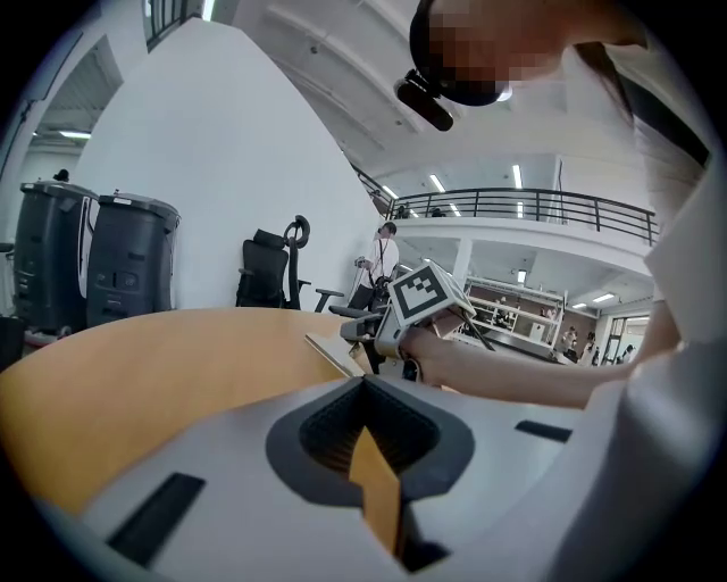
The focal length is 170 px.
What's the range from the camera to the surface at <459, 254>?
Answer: 3409 millimetres
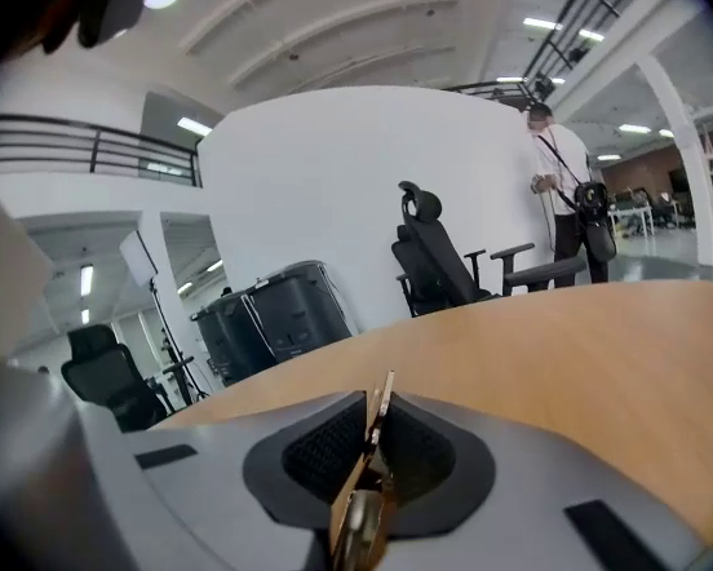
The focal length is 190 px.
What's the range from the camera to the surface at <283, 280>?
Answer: 1336 millimetres
